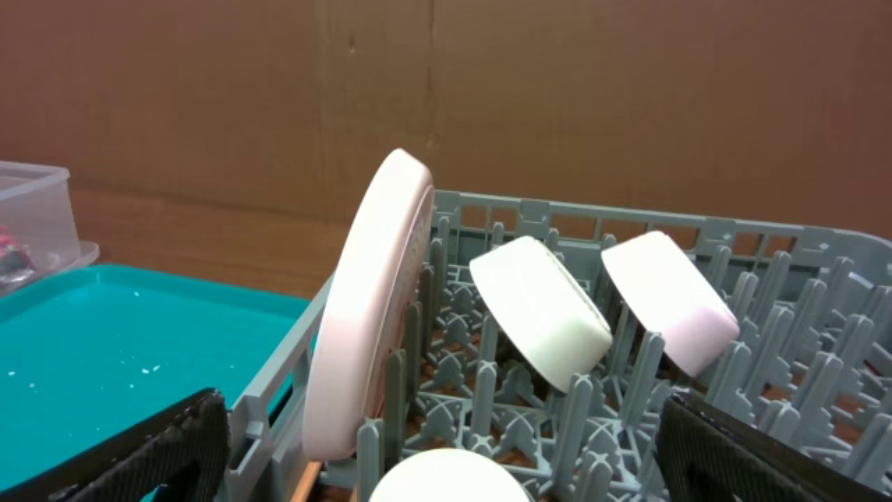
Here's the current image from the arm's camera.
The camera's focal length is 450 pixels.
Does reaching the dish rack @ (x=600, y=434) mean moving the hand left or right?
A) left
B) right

B) right

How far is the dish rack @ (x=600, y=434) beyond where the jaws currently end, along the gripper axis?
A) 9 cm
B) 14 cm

B) 14 cm

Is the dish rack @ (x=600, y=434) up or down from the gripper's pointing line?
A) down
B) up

A) down

